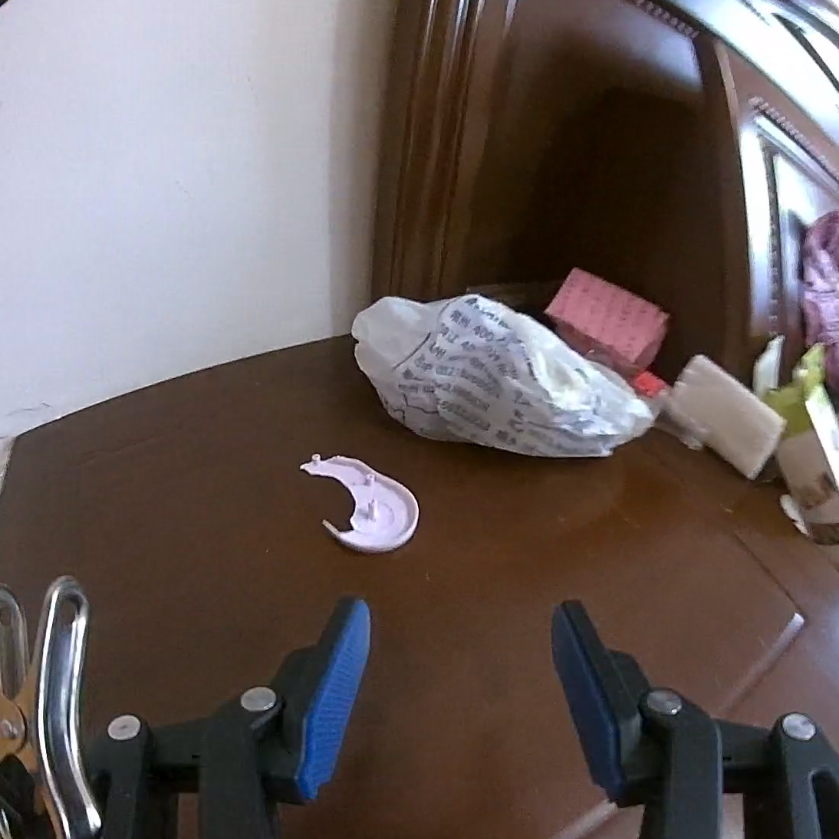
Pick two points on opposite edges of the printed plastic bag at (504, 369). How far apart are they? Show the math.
Actual size ≈ 7.2 cm
Endpoints: (491, 448), (514, 310)
Apparent size = √((514 - 491)² + (448 - 310)²) = 140 px
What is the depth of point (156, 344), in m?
0.259
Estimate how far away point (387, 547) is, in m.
0.205
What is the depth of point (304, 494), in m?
0.223
